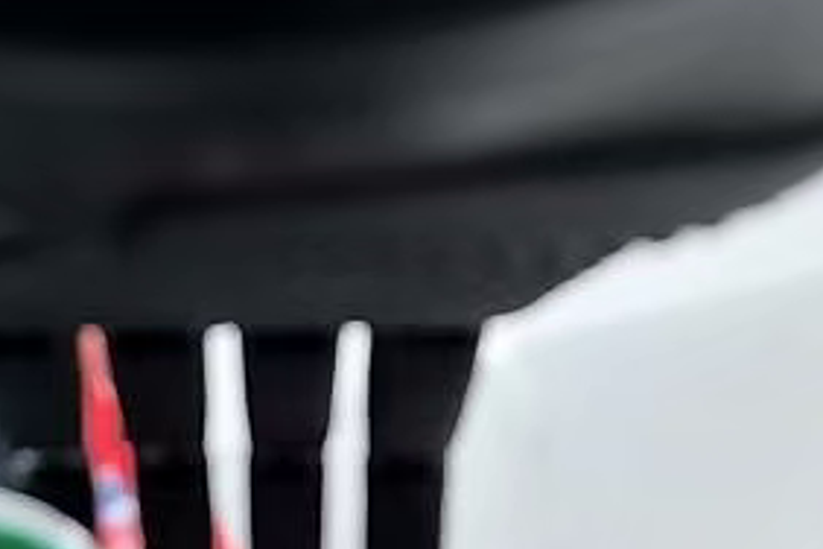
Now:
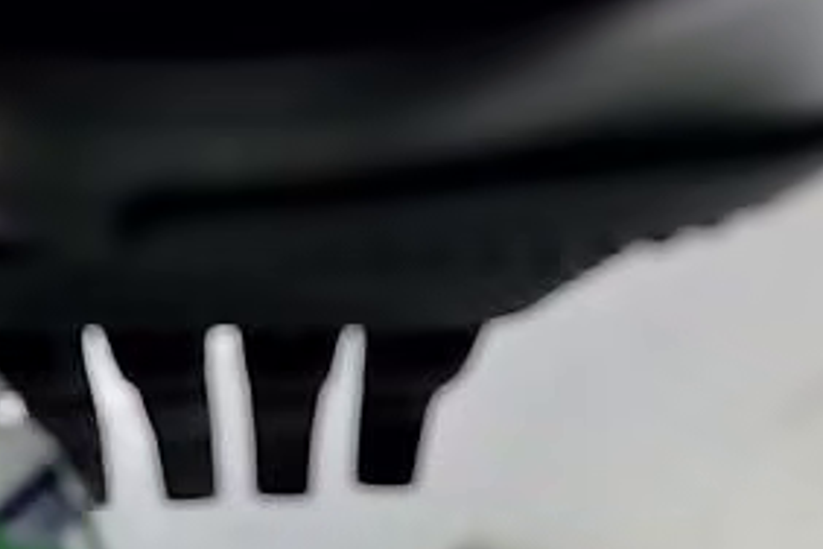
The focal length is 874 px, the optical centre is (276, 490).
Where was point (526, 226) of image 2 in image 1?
on the gripper
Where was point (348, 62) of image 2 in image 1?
on the gripper
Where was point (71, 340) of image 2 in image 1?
on the gripper
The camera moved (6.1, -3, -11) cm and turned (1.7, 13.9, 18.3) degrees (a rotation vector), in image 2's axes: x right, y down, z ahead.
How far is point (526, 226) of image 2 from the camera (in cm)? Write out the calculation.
Match in image 1: it moves with the camera, so can't triangulate
Estimated depth ≈ 6.1 cm
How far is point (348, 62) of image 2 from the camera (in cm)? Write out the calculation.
Match in image 1: it moves with the camera, so can't triangulate
Estimated depth ≈ 5.0 cm
